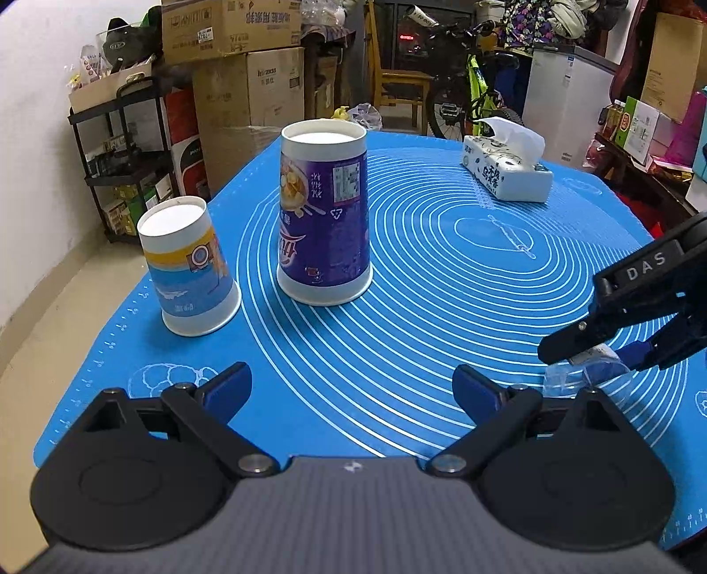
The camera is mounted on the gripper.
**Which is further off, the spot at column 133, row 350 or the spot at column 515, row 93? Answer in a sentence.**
The spot at column 515, row 93 sits farther back.

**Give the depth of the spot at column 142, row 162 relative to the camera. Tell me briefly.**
Roughly 889 mm from the viewpoint.

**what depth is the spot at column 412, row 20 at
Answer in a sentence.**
I'd say 1129 mm.

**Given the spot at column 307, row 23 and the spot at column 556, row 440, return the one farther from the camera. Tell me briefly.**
Farther: the spot at column 307, row 23

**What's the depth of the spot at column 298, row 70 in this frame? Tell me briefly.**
Roughly 1057 mm from the viewpoint.

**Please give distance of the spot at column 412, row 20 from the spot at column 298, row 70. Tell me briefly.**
Looks like 632 mm.

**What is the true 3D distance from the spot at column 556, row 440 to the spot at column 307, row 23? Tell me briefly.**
Approximately 1453 mm.

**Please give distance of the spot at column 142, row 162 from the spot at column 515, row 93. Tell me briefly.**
Close to 2188 mm.

